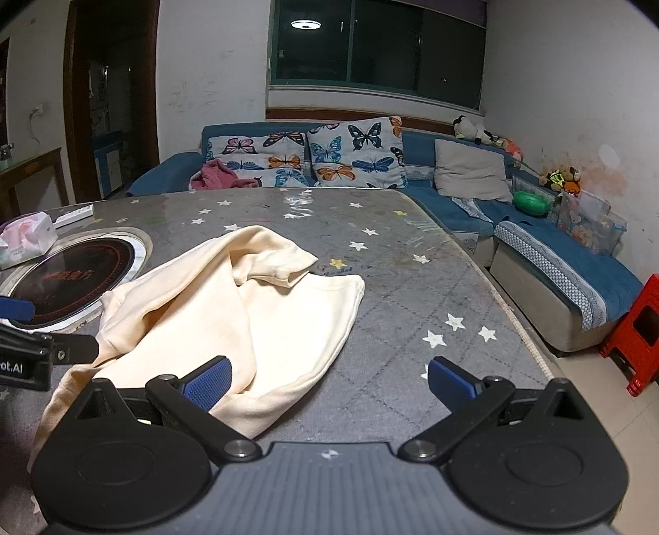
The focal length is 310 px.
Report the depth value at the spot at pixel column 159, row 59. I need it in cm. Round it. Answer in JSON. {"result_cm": 140}
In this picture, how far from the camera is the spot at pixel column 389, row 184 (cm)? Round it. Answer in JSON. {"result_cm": 185}
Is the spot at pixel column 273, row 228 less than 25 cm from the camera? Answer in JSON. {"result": false}
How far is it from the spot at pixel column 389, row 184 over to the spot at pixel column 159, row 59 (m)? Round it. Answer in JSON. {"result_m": 1.84}
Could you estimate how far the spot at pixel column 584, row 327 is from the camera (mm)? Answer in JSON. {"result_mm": 957}
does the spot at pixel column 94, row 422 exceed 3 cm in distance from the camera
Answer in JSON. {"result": true}
